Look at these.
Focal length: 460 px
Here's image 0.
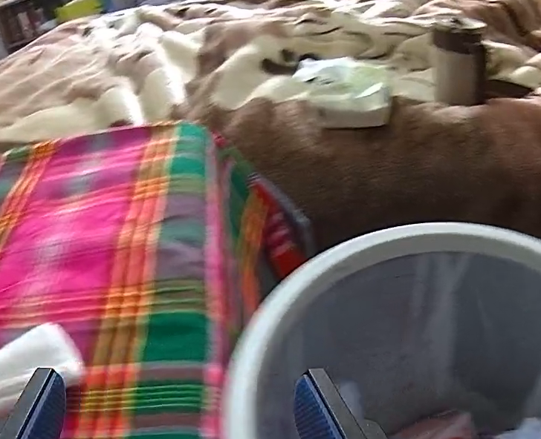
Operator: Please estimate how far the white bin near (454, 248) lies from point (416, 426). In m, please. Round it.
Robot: 0.14 m.
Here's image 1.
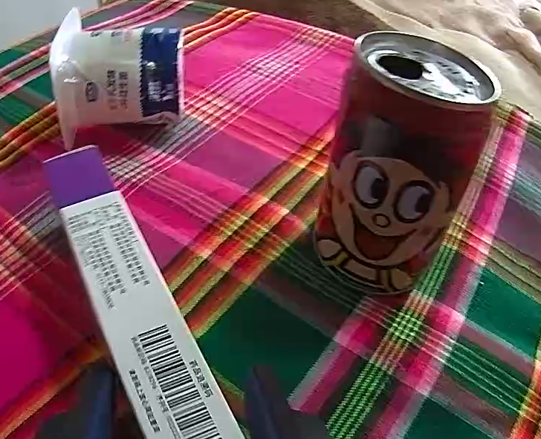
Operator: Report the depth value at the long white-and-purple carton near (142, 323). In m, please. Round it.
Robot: 0.11 m.
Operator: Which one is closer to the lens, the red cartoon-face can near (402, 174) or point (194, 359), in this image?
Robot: Point (194, 359).
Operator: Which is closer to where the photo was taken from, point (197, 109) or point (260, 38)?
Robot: Point (197, 109).
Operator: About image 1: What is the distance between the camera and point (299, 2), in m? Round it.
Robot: 0.48 m.
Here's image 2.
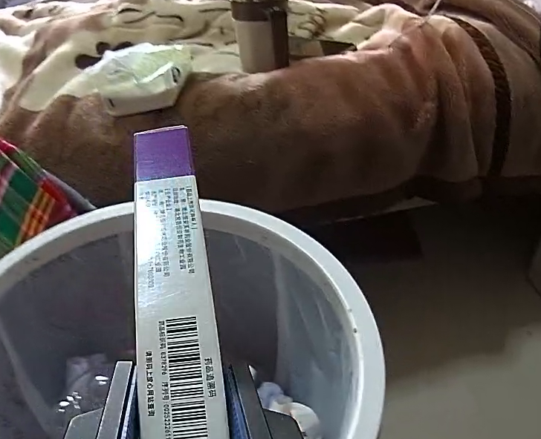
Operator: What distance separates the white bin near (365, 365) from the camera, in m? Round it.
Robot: 0.19 m.
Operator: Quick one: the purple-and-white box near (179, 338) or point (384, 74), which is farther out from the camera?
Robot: Point (384, 74).
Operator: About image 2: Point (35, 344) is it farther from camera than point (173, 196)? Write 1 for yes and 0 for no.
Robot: 1
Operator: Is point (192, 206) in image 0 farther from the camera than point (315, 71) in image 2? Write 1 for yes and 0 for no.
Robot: 0
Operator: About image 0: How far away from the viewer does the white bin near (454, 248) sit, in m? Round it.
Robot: 0.28 m.
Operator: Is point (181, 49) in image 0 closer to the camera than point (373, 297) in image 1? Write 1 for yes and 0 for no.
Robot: 0
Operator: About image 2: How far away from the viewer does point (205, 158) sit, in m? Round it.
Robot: 0.54 m.
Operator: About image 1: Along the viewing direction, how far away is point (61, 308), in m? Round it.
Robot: 0.15 m.
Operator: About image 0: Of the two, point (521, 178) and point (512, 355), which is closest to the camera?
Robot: Point (512, 355).
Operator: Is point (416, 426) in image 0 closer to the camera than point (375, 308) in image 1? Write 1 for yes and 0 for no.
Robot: 0
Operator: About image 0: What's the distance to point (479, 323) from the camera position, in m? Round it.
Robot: 0.29 m.
